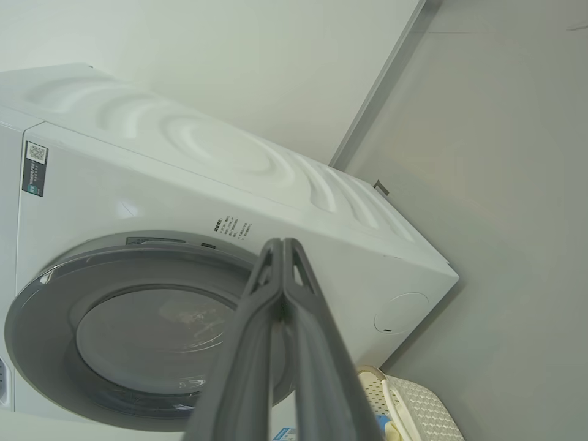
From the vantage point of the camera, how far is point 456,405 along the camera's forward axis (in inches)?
19.62

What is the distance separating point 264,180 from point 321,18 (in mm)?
633

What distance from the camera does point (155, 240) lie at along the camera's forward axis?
390mm

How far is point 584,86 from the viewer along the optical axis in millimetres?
529

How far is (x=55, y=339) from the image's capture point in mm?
439

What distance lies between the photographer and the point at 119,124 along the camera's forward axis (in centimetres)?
44.4

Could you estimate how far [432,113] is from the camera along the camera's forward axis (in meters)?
0.871

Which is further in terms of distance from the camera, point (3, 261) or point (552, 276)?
point (552, 276)

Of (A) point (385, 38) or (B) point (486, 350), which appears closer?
(B) point (486, 350)

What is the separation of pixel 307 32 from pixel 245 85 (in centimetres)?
22.7

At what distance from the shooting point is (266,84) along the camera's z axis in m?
0.942

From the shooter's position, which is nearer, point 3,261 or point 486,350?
point 3,261

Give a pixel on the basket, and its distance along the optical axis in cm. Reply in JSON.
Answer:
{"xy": [424, 405], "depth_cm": 48.3}

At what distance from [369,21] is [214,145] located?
0.668 meters

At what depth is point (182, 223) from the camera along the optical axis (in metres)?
0.411

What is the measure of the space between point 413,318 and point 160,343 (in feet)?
1.600

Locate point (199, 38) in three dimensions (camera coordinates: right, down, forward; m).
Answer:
(-0.264, -0.505, 0.854)

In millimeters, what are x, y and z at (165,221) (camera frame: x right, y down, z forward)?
(-178, 1, 405)
